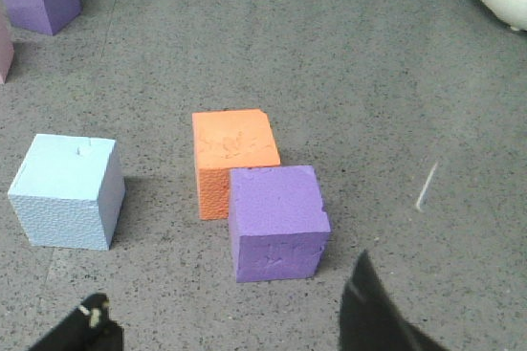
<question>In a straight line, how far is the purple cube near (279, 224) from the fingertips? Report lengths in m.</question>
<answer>0.190</answer>
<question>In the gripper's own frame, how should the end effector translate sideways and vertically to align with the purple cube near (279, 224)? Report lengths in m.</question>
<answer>0.035 right and 0.053 down</answer>
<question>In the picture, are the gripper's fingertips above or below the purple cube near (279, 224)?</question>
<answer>below</answer>
